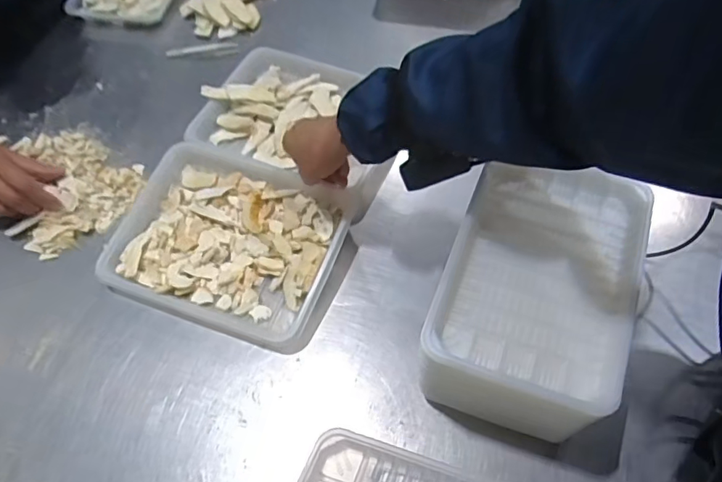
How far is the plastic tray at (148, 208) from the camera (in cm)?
59.3
